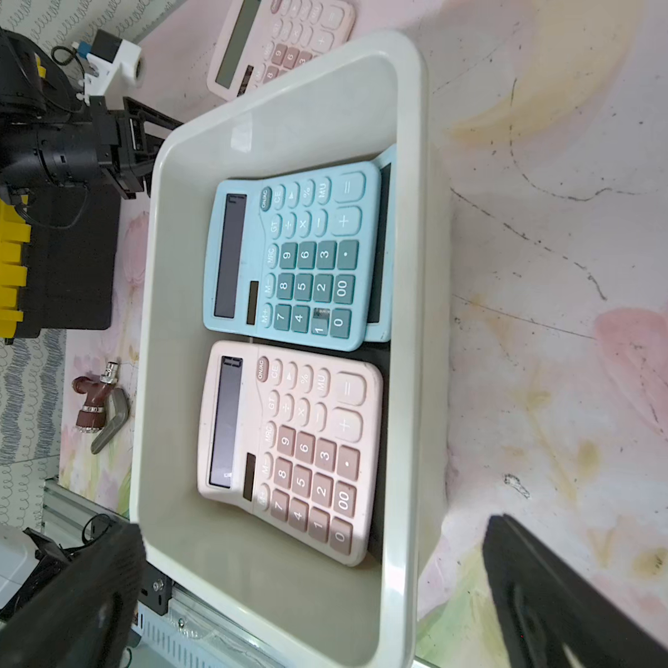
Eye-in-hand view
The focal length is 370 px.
Prompt: to point at the white storage box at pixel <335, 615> how must the gripper move in left right and up down
(in m)
Response: 0.013 m to the right, then 0.130 m down

Prompt: For the fingers to point straight at the blue calculator at pixel <294, 226>, how much horizontal and vertical travel is needed in m?
Response: 0.014 m to the left, then 0.025 m up

Prompt: Please say distance from gripper finger tip until the pink calculator at pixel <290, 409>. (in m)
Response: roughly 0.172 m

